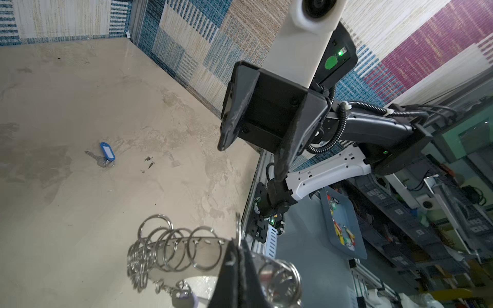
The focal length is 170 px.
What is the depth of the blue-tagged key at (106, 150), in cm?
40.5
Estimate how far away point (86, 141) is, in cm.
39.3
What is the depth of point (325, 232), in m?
0.730
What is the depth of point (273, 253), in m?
0.516
